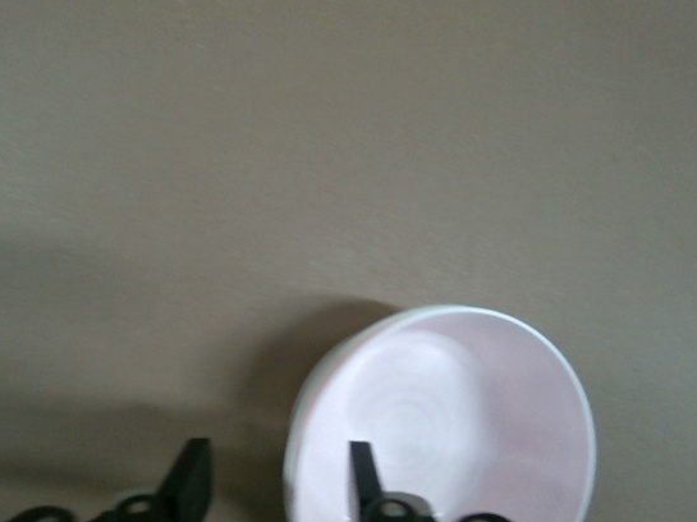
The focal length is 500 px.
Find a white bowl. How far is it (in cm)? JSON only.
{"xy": [468, 406], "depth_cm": 21.3}
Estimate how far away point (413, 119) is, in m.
0.218
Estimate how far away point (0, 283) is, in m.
0.182
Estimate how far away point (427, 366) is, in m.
0.209
